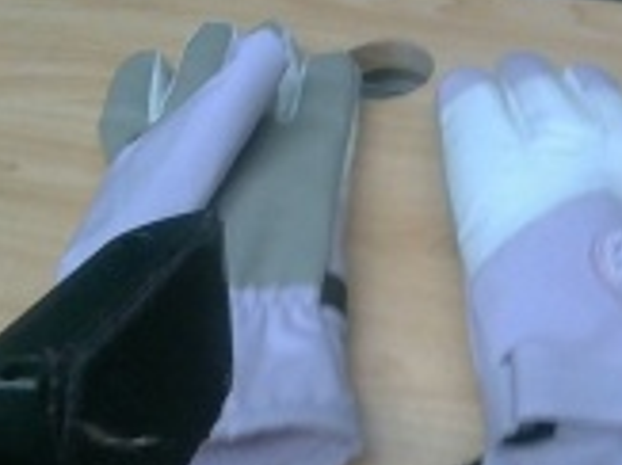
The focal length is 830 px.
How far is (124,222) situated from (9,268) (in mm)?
76

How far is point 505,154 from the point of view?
0.992ft

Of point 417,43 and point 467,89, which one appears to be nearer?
point 467,89

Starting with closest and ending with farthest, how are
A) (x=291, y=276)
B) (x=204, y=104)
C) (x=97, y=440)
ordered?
(x=97, y=440)
(x=291, y=276)
(x=204, y=104)

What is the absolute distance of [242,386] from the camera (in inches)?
10.13

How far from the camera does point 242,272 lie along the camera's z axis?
29.5 centimetres

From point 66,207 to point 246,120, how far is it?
100mm

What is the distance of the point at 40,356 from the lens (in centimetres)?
6.9

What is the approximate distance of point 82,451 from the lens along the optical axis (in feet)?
0.23

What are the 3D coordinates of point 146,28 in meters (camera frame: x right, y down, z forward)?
(-0.086, -0.111, 0.473)

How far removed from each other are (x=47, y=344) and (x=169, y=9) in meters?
0.44

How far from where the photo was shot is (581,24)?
41.5cm

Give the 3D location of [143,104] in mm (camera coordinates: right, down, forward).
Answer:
(-70, -56, 381)

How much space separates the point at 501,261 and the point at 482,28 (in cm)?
19.4

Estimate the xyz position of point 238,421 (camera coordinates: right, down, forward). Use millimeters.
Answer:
(-19, 54, 246)

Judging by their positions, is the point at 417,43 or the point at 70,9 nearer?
the point at 417,43

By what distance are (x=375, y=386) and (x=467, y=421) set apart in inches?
1.36

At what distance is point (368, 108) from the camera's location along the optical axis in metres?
0.40

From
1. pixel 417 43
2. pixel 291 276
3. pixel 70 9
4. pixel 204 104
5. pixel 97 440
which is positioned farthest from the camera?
pixel 70 9

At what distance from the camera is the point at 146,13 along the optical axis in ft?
1.59

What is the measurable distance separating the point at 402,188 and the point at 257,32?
0.285 ft

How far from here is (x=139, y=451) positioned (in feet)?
0.26

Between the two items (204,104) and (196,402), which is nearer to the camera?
(196,402)
